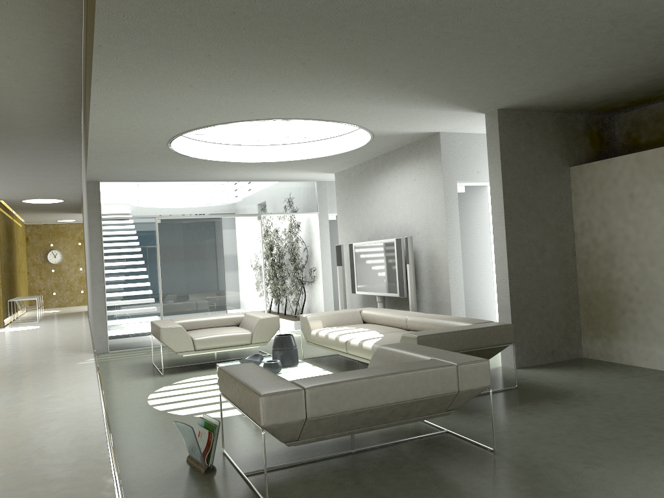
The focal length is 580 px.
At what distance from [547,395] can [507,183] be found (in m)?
2.25

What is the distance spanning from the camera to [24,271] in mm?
20860

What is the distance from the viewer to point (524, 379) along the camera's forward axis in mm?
5432

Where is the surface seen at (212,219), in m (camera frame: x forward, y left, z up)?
(9.75, 2.03, 0.50)

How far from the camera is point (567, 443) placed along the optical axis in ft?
11.9

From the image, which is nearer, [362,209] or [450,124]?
[450,124]

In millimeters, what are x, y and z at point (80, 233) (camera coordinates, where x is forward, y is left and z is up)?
(22806, 9991, 630)

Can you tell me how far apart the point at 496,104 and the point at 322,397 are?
3892 millimetres

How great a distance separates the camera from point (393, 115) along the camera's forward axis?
5.99 meters

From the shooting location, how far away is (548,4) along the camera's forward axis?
347 cm

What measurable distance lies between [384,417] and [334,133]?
5.27 m

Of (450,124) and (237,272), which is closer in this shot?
(450,124)

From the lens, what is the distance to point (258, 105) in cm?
528

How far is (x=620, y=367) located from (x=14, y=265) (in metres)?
17.6

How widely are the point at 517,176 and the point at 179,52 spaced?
3730 millimetres

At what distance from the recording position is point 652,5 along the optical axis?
3572 millimetres

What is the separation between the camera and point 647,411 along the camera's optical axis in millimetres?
4192

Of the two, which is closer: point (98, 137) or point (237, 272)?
point (98, 137)

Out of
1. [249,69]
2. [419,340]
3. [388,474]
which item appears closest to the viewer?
[388,474]

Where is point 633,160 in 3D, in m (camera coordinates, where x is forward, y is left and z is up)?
(5.62, -2.95, 0.87)

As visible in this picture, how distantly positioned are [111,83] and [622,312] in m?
5.21

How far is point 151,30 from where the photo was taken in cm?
349

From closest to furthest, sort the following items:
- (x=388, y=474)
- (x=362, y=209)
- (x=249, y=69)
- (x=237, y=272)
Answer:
1. (x=388, y=474)
2. (x=249, y=69)
3. (x=362, y=209)
4. (x=237, y=272)
